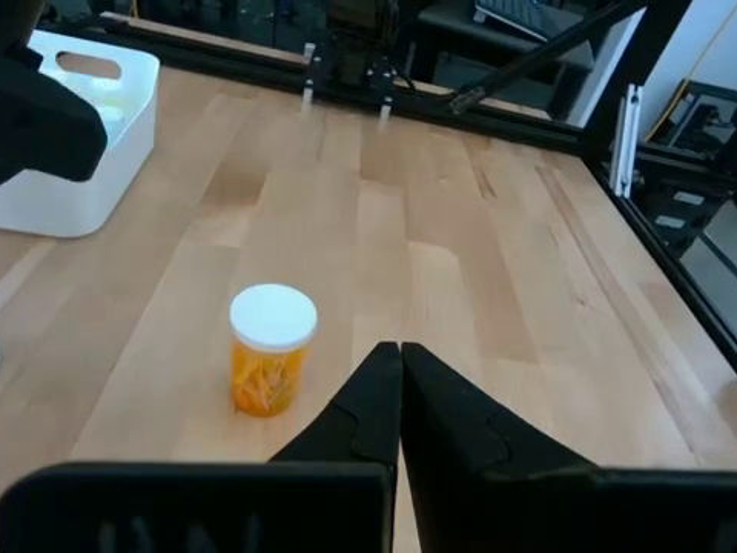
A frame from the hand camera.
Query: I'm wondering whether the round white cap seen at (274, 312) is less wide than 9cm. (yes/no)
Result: Yes
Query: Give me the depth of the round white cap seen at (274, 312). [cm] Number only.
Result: 25.9
